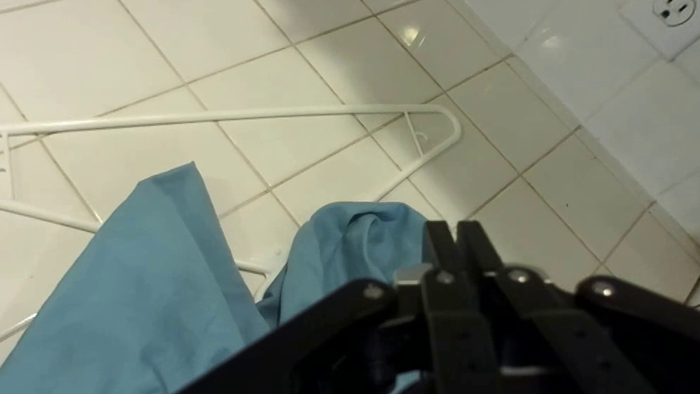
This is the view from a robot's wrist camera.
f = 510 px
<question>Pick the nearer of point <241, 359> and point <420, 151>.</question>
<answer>Point <241, 359></answer>
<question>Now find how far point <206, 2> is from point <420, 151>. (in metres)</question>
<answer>0.23 m</answer>
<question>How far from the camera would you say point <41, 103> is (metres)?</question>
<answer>0.36 m</answer>
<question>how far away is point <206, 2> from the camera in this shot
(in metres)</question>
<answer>0.46 m</answer>
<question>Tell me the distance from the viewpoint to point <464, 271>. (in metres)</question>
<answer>0.13 m</answer>
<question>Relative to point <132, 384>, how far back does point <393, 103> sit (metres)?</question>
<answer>0.22 m</answer>
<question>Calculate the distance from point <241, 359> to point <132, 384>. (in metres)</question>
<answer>0.20 m</answer>
